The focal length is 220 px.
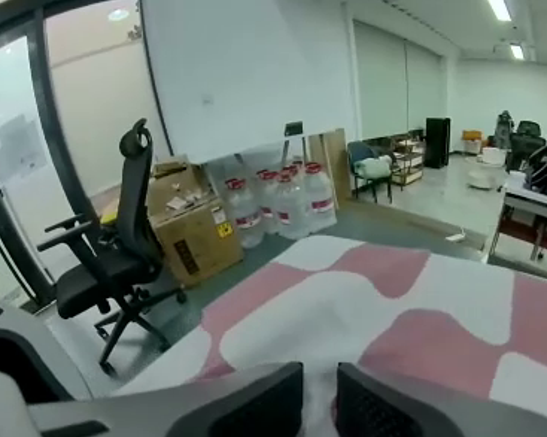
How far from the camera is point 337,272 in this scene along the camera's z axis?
164mm

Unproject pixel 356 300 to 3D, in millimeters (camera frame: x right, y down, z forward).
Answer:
(55, 55, 136)

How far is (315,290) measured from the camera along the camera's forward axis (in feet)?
0.49

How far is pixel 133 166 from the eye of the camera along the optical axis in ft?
3.87

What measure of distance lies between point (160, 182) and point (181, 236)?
52.5 cm

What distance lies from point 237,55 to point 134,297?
2.19 meters

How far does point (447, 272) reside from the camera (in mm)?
134

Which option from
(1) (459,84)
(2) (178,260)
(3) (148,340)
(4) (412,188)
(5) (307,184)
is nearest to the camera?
(3) (148,340)

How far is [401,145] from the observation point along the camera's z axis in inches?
135.11

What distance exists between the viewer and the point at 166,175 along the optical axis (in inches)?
68.60

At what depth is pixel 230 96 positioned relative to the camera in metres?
2.10

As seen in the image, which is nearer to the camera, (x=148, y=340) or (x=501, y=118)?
(x=148, y=340)

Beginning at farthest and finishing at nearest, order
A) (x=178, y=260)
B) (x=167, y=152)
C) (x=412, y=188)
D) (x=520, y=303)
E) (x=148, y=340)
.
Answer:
(x=412, y=188) > (x=167, y=152) > (x=178, y=260) > (x=148, y=340) > (x=520, y=303)

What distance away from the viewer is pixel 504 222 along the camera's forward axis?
1060mm

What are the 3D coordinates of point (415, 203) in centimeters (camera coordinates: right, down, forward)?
(184.8, -25.0, 261.1)

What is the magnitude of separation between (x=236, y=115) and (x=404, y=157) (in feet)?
9.20

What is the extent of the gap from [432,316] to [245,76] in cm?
249.5

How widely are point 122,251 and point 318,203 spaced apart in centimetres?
140.2

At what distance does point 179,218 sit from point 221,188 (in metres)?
0.51

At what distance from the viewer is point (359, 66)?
2.87 meters

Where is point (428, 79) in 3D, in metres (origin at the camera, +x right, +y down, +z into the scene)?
(3.151, -3.187, 3.862)

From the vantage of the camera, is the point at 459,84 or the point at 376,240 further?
the point at 459,84
